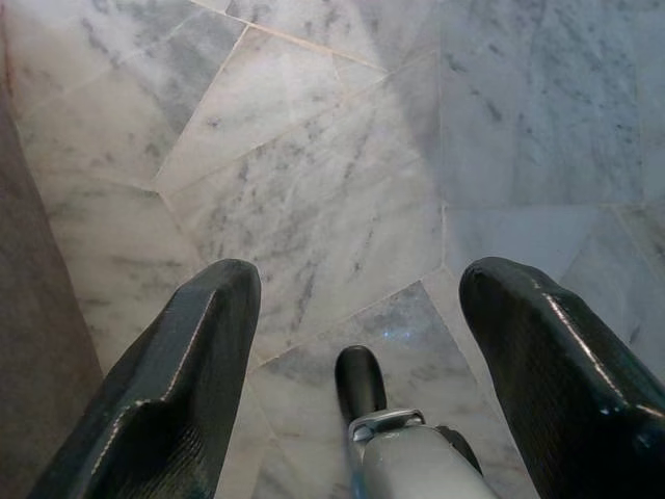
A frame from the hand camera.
From this vantage point, how far off is pixel (639, 211) (cm)?

67.3

closest to cam between pixel (75, 342) and pixel (345, 423)?

pixel (75, 342)

Depth reading at pixel (292, 448) (cm)?

65.6

Give me the depth of pixel (409, 338). [cm]

66.3

So how far away from us is pixel (330, 186) in this picture (cm)?

68.6

What's the range from the camera to pixel (394, 80) (cm)?

69.7

